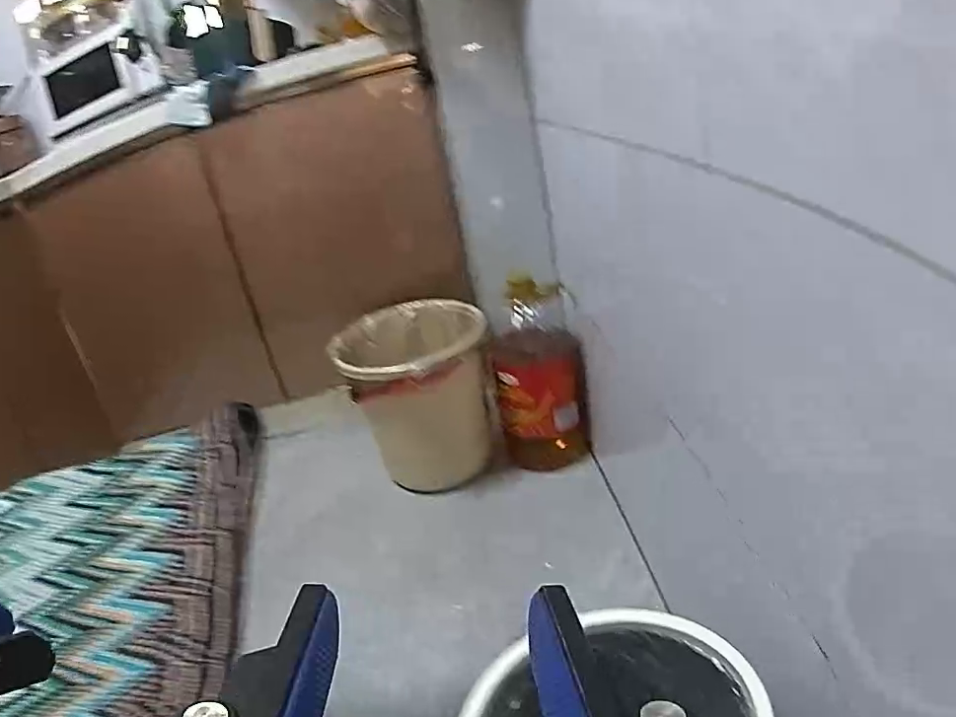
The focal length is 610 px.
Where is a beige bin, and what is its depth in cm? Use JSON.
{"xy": [412, 370], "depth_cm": 93.7}
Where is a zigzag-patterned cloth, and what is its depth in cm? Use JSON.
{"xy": [116, 556], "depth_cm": 37.4}
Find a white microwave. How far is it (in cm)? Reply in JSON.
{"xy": [89, 80], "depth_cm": 129.5}
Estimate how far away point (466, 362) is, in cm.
98.2
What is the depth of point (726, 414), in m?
0.496
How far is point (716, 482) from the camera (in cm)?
55.0
